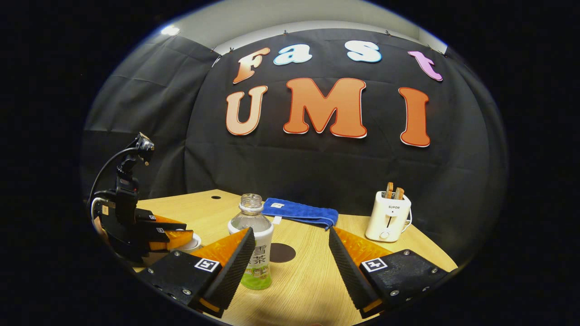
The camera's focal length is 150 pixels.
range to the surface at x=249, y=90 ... 70.8 centimeters
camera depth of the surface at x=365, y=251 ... 8.2 centimeters
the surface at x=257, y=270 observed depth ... 16.8 centimeters
